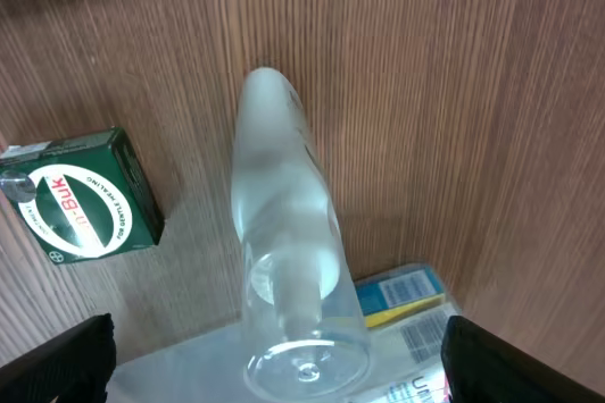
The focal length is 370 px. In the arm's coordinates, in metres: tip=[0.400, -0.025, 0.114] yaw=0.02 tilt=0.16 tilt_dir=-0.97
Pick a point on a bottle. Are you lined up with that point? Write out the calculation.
Bottle: pixel (304, 327)
Spot straight below the gripper: (276, 335)
Error right in the picture ≈ 0.005 m
Error up in the picture ≈ 0.011 m
Picture right, in the arm's axes = (cos(yaw), sin(yaw)) = (cos(0.02), sin(0.02)) = (1.000, 0.020)
Picture up, in the arm's axes = (-sin(yaw), cos(yaw)) = (-0.020, 1.000)
Move = error right × picture right + error up × picture up = 0.005 × (1.000, 0.020) + 0.011 × (-0.020, 1.000) = (0.005, 0.011) m
Target = tip + move = (0.400, -0.025) + (0.005, 0.011) = (0.405, -0.014) m
Length of the move = √(0.005² + 0.011²) = 0.012 m
Lined up (within 0.02 m)? 0.012 < 0.02, so yes
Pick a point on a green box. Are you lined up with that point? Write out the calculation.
Green box: pixel (71, 181)
Spot straight below the gripper: (276, 335)
Error right in the picture ≈ -0.092 m
Error up in the picture ≈ -0.009 m, ignoring height (the point only appears above the landing spot because of the viewpoint)
Picture right, in the arm's axes = (cos(yaw), sin(yaw)) = (cos(0.02), sin(0.02)) = (1.000, 0.020)
Picture up, in the arm's axes = (-sin(yaw), cos(yaw)) = (-0.020, 1.000)
Move = error right × picture right + error up × picture up = -0.092 × (1.000, 0.020) + (-0.009) × (-0.020, 1.000) = (-0.092, -0.011) m
Target = tip + move = (0.400, -0.025) + (-0.092, -0.011) = (0.308, -0.036) m
Length of the move = √((-0.092)² + (-0.011)²) = 0.093 m
Lined up (within 0.02 m)? 0.093 ≥ 0.02, so no
